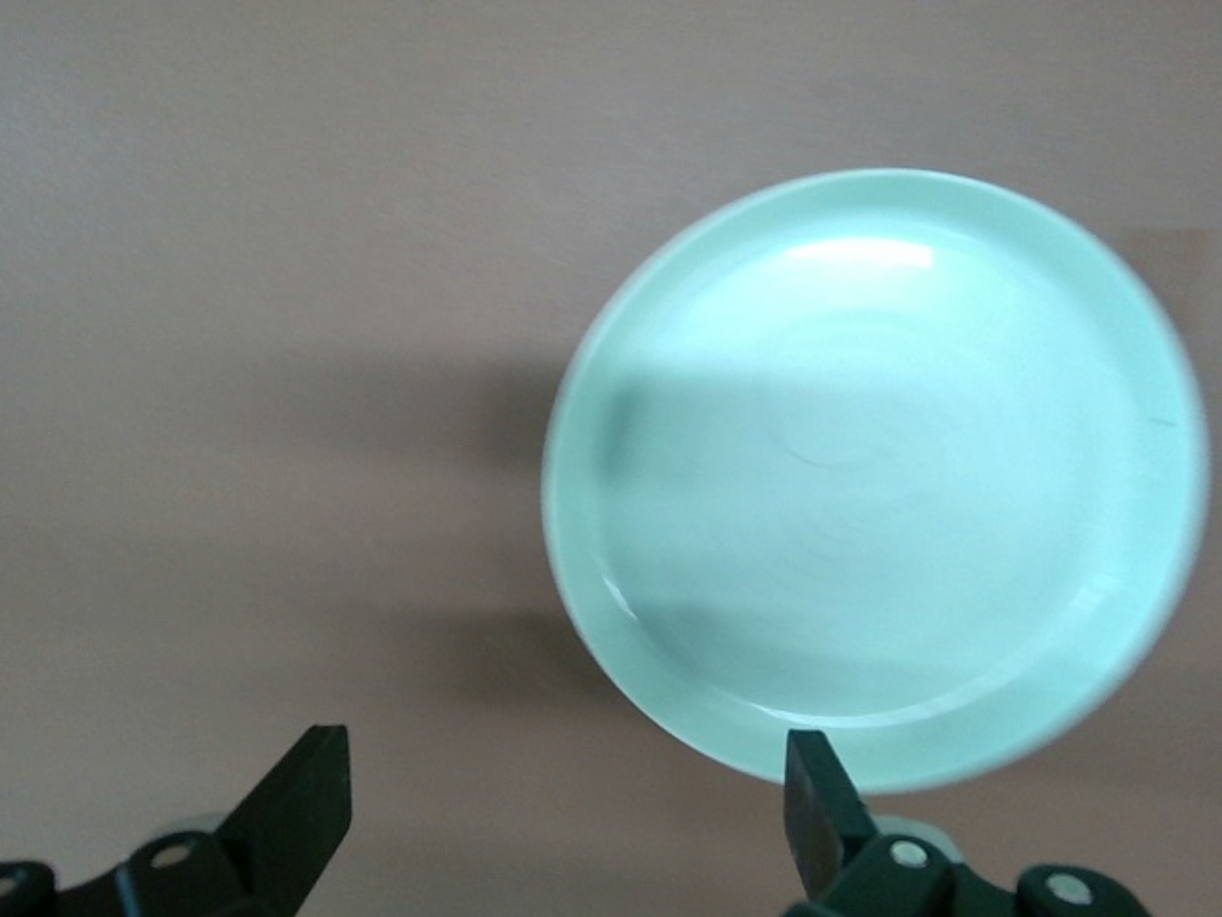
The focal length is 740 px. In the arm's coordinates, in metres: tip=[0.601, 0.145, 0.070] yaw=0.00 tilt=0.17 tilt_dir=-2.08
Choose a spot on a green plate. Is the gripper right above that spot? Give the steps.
Green plate: at (875, 476)
Where the gripper would land: (602, 611)
Gap right in the image ≈ 0.085 m
Gap up in the image ≈ 0.042 m
Image right, in the arm's axes = (cos(yaw), sin(yaw)) = (cos(0.00), sin(0.00)) = (1.000, 0.000)
Image up, in the arm's axes = (-sin(yaw), cos(yaw)) = (0.000, 1.000)
Move = gap right × image right + gap up × image up = 0.085 × (1.000, 0.000) + 0.042 × (0.000, 1.000) = (0.085, 0.042) m
New position = tip + move = (0.601, 0.145) + (0.085, 0.042) = (0.686, 0.187) m
Distance to move = √(0.085² + 0.042²) = 0.095 m
Lined up (within 0.02 m)? 0.095 ≥ 0.02, so no
